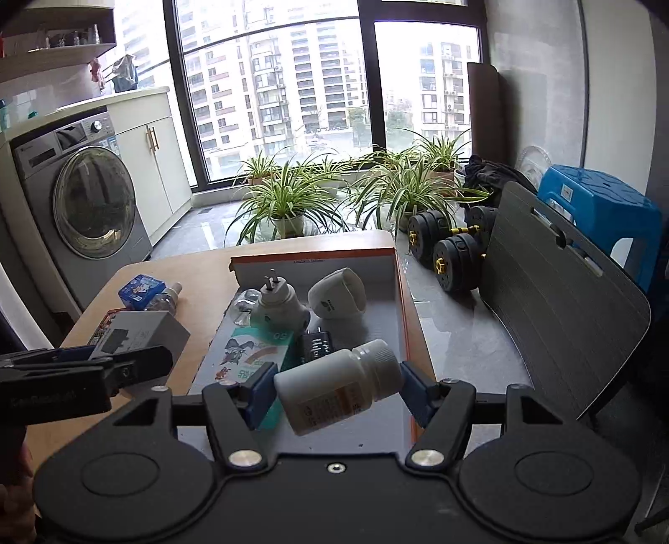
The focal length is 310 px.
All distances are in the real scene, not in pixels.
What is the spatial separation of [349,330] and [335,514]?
30.3cm

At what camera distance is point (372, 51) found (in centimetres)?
138.2

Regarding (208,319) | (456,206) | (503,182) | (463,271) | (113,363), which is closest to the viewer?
(113,363)

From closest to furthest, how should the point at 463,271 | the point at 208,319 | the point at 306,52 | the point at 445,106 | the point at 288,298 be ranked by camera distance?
the point at 288,298 < the point at 208,319 < the point at 463,271 < the point at 306,52 < the point at 445,106

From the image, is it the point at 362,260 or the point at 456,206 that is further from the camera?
the point at 456,206

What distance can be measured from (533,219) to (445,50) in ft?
4.821

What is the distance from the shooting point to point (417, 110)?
1604 millimetres

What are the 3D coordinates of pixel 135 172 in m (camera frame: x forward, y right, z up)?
(1.281, -1.039, 0.629)

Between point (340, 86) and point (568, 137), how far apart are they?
1289 mm

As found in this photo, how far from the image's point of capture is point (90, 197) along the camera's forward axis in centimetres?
94.1

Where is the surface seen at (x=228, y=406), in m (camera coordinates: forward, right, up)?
(0.080, -0.030, -0.031)

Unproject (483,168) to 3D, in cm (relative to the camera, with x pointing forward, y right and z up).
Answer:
(121.0, 65.8, 56.2)

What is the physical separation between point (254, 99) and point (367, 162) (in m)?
0.816

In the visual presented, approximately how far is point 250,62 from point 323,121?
0.620 m

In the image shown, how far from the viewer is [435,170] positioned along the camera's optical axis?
4.646 ft

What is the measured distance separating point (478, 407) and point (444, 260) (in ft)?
2.894

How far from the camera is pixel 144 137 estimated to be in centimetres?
131.1

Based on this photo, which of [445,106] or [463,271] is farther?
[445,106]

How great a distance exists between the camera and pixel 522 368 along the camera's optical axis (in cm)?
68.1

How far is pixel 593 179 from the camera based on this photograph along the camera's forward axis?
0.529m

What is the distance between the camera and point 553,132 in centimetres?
96.8

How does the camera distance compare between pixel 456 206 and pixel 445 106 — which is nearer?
pixel 456 206

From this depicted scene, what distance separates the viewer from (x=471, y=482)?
47 millimetres
